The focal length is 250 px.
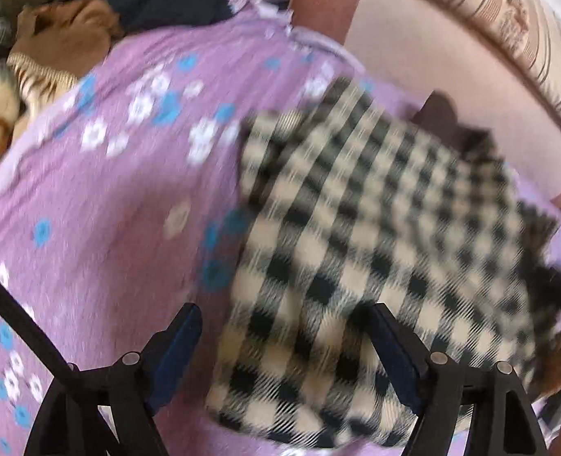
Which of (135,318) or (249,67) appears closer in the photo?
(135,318)

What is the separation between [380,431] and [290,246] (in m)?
0.111

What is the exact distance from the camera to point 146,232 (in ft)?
0.501

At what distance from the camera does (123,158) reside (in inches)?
6.65

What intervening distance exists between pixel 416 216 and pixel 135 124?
0.797 feet

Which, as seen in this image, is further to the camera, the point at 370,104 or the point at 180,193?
the point at 370,104

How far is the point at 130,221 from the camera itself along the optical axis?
15.3 cm

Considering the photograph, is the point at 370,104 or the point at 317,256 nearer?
the point at 317,256

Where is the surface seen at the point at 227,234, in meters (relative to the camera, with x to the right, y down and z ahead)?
(-0.035, 0.004, 0.164)

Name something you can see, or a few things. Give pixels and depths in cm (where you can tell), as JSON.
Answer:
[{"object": "black-and-cream checked woollen garment", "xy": [369, 260], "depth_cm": 12.6}, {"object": "black strap", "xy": [14, 305]}]

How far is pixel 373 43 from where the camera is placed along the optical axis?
11.13 inches

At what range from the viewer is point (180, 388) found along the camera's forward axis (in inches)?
4.70

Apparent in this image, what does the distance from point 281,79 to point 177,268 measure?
21.8 centimetres

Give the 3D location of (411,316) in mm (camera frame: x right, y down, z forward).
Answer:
(68, 45, 112)

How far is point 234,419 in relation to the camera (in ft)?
0.285

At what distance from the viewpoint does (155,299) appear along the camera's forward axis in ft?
0.452

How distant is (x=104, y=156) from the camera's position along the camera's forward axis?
0.542ft

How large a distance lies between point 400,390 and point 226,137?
19.9cm
